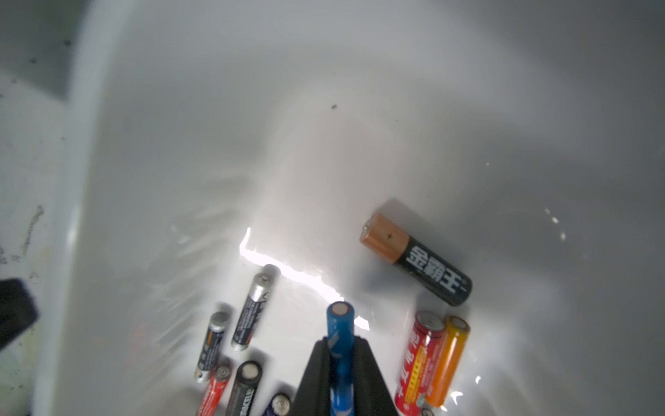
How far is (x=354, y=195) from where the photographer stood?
0.101 meters

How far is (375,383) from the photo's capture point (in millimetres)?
68

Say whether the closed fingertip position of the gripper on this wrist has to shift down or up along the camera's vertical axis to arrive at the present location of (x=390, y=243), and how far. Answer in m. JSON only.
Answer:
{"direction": "up", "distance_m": 0.040}

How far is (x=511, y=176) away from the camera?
0.091 meters

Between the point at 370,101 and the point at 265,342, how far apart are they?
0.130 metres

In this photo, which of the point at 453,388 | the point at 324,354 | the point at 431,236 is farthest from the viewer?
the point at 453,388

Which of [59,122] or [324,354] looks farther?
[59,122]

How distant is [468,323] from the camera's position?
112mm

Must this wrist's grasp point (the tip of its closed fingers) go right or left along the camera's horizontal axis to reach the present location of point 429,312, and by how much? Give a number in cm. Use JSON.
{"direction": "right", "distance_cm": 4.6}

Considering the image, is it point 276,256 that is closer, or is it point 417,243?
point 417,243

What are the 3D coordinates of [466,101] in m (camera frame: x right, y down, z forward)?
(0.048, -0.038, 0.085)

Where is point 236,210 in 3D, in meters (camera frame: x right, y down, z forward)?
(-0.047, -0.001, 0.112)

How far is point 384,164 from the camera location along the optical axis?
95 millimetres

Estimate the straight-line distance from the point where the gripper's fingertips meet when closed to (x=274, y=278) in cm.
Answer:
4.5

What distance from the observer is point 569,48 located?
0.256 ft

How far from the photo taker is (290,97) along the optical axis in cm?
9.3

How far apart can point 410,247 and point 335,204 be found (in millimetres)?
35

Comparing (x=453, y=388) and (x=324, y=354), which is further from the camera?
(x=453, y=388)

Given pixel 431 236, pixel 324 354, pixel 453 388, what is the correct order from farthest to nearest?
pixel 453 388, pixel 431 236, pixel 324 354

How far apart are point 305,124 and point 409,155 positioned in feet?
0.142

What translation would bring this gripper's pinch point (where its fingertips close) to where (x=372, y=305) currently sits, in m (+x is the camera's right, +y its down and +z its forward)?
(0.019, -0.008, 0.022)

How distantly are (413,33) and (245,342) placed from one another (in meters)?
0.153

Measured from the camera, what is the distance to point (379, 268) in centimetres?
11.1

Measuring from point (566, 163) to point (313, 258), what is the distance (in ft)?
0.351

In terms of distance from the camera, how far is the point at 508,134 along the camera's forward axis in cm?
8.7

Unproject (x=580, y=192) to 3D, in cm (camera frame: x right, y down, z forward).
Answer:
(9.4, -0.7, 8.8)
